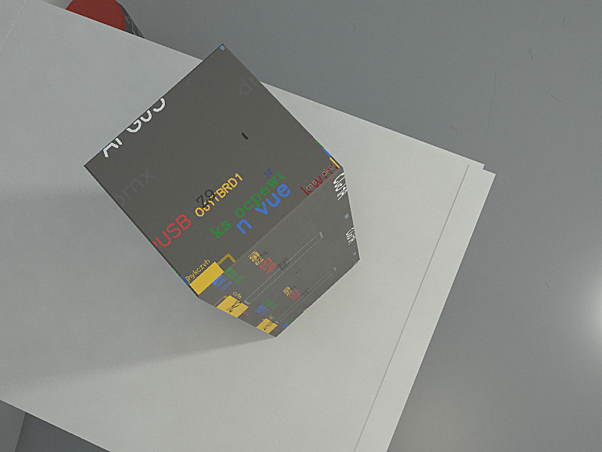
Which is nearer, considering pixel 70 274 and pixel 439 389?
pixel 70 274

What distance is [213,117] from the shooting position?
0.999ft

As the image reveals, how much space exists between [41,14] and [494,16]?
496 millimetres

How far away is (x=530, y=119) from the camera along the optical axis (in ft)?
2.743

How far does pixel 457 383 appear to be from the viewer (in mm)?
790

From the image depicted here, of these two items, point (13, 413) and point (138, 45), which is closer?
point (138, 45)

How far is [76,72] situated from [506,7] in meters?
0.503

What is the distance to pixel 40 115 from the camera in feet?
1.798

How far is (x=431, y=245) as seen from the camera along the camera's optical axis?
1.652 ft

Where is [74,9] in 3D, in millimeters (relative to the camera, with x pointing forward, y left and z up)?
(759, 214, 204)

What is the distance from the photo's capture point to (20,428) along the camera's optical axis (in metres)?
0.821

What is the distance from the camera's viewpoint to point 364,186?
51.5cm

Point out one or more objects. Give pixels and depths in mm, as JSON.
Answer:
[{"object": "box", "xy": [234, 194], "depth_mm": 298}]

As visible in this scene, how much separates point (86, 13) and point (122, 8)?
3.6cm

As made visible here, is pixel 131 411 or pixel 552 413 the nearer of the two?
pixel 131 411

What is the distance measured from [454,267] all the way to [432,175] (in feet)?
0.198

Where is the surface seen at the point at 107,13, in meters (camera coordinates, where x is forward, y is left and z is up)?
(0.755, 0.181, 0.199)

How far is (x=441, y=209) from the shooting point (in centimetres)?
50.7
